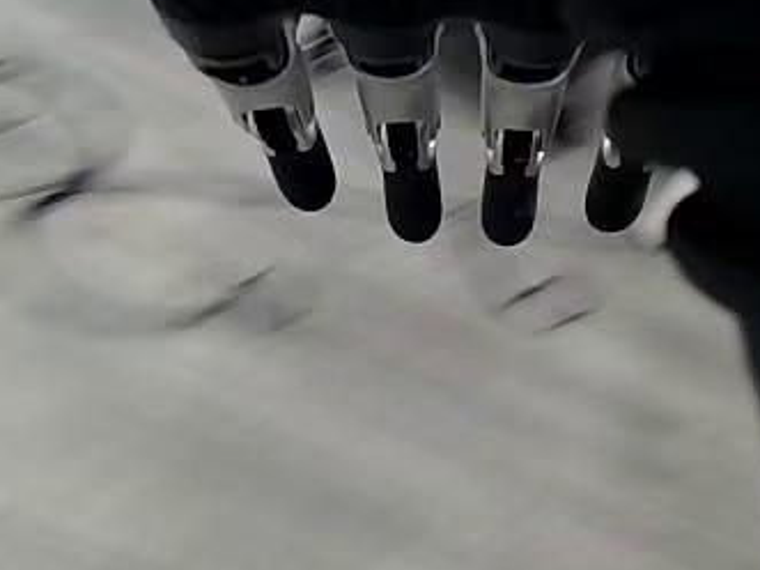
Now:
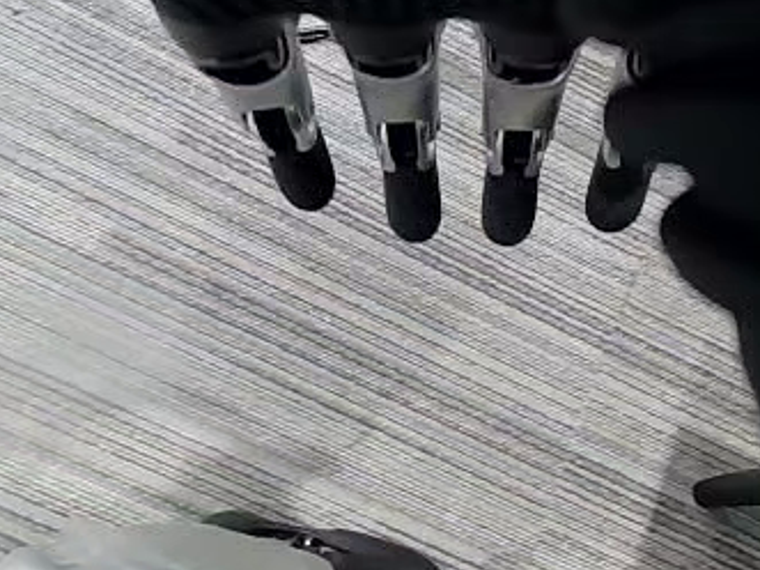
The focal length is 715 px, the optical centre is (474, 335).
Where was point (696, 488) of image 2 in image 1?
out of view
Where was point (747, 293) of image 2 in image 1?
on the gripper
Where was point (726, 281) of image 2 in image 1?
on the gripper
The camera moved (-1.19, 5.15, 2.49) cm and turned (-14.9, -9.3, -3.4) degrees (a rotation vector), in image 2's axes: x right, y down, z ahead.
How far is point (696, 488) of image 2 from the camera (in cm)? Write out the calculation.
Same point in image 1: out of view, so can't triangulate
Depth by eye ≈ 56.6 cm
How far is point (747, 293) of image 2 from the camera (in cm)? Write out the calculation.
Same point in image 1: it moves with the camera, so can't triangulate
Depth by eye ≈ 7.2 cm
